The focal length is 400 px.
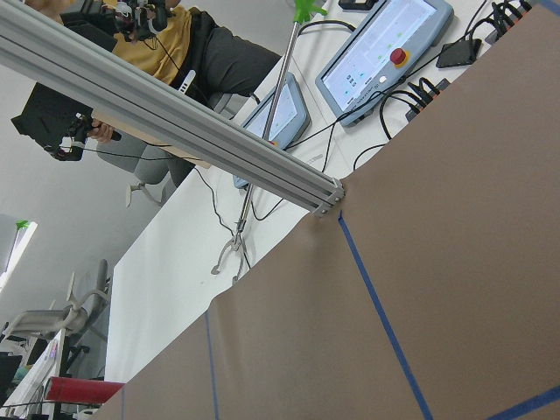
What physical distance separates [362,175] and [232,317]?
1.258 ft

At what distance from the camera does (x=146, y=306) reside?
54.12 inches

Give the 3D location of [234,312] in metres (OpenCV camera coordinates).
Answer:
(-0.094, 0.207, 0.805)

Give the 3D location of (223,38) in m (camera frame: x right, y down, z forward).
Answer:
(-0.211, -0.623, 1.485)

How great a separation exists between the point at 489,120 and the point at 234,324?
1.847 ft

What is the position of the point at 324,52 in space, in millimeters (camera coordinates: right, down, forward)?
(114, -416, 1074)

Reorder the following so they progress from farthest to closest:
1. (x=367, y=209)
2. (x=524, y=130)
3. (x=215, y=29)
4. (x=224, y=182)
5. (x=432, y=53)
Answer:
(x=215, y=29)
(x=224, y=182)
(x=432, y=53)
(x=367, y=209)
(x=524, y=130)

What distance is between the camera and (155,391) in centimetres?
93.9

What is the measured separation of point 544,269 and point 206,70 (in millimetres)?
1376

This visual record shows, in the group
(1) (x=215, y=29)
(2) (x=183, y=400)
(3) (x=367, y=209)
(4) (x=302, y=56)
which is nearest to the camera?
(3) (x=367, y=209)

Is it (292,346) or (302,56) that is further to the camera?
(302,56)

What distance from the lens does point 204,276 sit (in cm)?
115.5

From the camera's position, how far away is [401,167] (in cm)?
60.8

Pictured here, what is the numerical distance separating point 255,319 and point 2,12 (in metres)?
0.58

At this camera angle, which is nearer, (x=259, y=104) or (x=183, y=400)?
(x=183, y=400)

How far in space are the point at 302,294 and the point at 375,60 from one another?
517 millimetres

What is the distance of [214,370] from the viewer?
2.594ft

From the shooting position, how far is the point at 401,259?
0.56 meters

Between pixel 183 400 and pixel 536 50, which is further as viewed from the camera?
pixel 183 400

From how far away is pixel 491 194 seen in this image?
49.0 cm

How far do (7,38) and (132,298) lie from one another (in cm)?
122.7

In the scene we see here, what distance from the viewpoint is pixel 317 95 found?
1032mm

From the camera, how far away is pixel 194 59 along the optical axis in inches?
60.45
